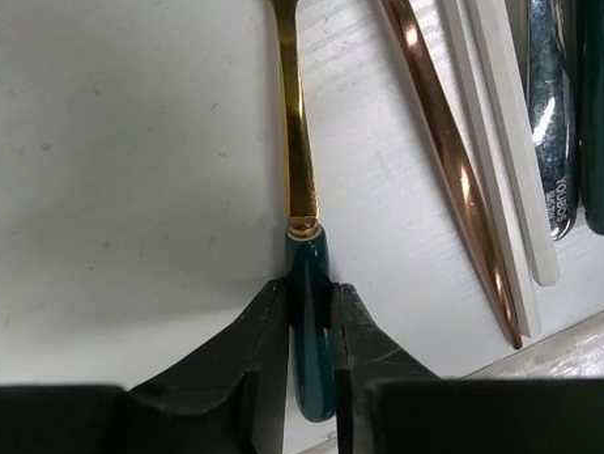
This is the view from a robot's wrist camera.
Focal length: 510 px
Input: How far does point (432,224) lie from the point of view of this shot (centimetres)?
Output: 14.6 centimetres
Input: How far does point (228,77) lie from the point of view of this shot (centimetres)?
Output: 11.0 centimetres
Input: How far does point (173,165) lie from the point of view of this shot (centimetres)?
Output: 12.0 centimetres
